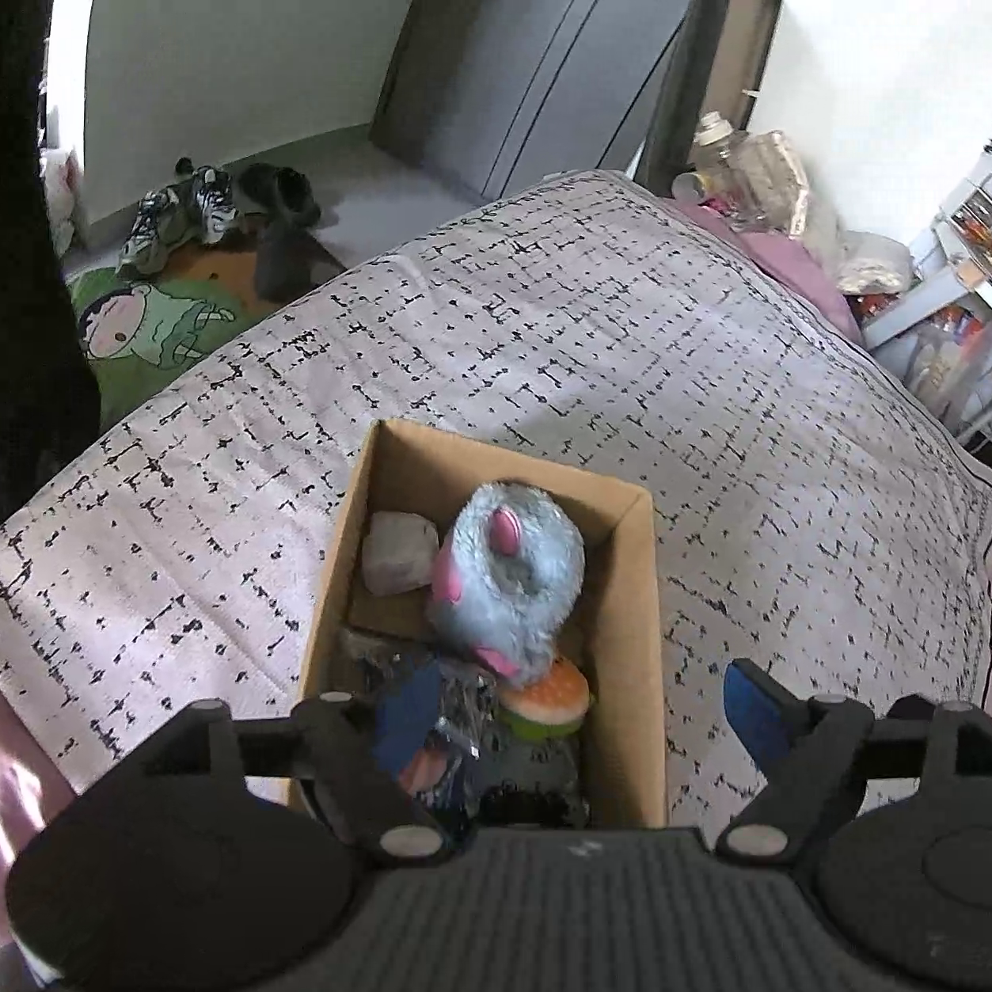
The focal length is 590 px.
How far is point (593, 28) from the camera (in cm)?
97.3
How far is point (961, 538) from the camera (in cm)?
62.2
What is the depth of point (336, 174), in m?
1.23
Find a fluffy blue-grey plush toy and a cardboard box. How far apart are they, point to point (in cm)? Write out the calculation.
Fluffy blue-grey plush toy: pixel (509, 566), depth ≈ 28.8 cm
Cardboard box: pixel (421, 469), depth ≈ 30.1 cm
Offset across the image ≈ 6.9 cm
Depth offset = 30.1 - 28.8 = 1.3 cm
Total distance = √(offset across the image² + depth offset²) = √(6.9² + 1.3²) = 7.0 cm
